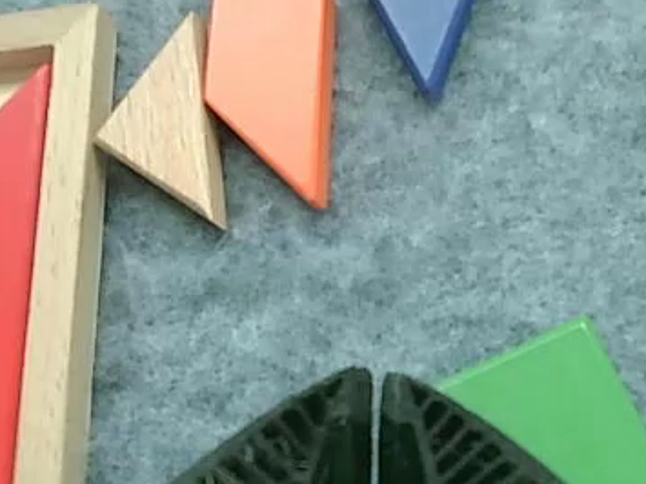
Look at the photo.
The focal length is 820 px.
pixel x=575, y=177 vs pixel x=2, y=148 nearer camera = Pixel x=575, y=177
lens-to-small wooden triangle at pixel x=170, y=126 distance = 171 millimetres
the orange parallelogram at pixel x=268, y=48 camera distance = 170 millimetres
depth to pixel x=448, y=110 = 166 millimetres
pixel x=126, y=141 distance from lens = 172 millimetres
estimated depth of pixel x=257, y=257 = 167 millimetres
